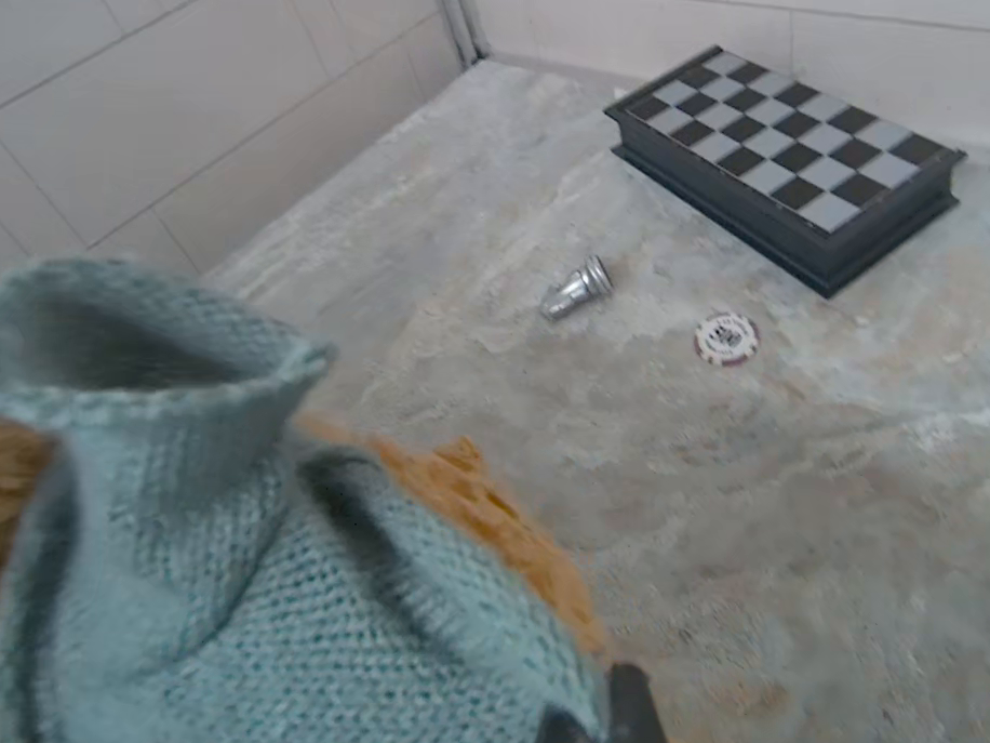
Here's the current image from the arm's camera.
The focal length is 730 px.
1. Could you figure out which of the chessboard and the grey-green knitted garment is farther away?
chessboard
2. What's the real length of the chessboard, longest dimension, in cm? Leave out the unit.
25.4
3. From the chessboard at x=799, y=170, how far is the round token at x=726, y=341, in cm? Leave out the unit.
12.8
